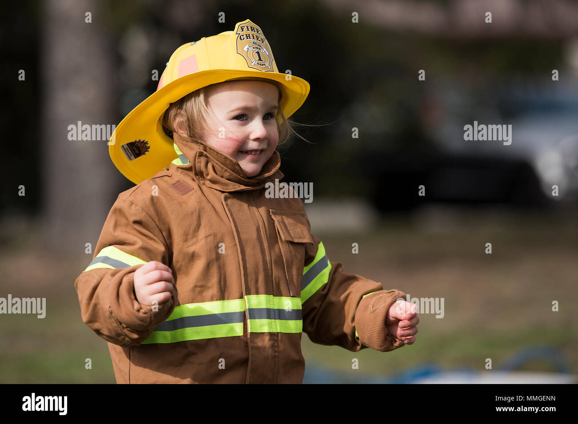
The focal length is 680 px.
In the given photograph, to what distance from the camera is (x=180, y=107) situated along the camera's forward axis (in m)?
2.45

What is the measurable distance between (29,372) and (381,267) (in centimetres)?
471

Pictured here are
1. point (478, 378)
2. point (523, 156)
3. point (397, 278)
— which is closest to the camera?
point (478, 378)

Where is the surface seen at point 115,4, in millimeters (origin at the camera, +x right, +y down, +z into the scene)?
(-2098, -2515, 8219)

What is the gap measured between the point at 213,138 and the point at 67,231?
22.9 ft

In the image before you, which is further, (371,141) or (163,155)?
(371,141)

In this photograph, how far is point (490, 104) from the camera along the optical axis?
12844 millimetres

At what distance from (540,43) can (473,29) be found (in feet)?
6.26

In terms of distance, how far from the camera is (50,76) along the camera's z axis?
29.4 feet

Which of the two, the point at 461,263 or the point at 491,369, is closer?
the point at 491,369

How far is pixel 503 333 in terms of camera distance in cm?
607

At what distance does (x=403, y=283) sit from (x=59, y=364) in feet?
12.9

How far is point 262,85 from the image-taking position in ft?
7.95

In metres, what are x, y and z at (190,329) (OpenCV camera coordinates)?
(-0.31, 0.37, 2.13)

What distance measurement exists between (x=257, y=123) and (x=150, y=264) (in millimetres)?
712

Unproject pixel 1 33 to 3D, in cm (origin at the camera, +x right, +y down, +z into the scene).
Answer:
(-433, -269, 1023)

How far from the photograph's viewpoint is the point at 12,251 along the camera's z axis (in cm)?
911

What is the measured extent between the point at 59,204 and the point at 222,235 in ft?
23.6

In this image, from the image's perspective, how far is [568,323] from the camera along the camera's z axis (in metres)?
6.21

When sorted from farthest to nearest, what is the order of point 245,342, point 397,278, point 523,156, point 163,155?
point 523,156 → point 397,278 → point 163,155 → point 245,342

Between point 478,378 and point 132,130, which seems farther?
point 478,378

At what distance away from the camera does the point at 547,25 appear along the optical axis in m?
9.75

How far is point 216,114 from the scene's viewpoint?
2373 millimetres
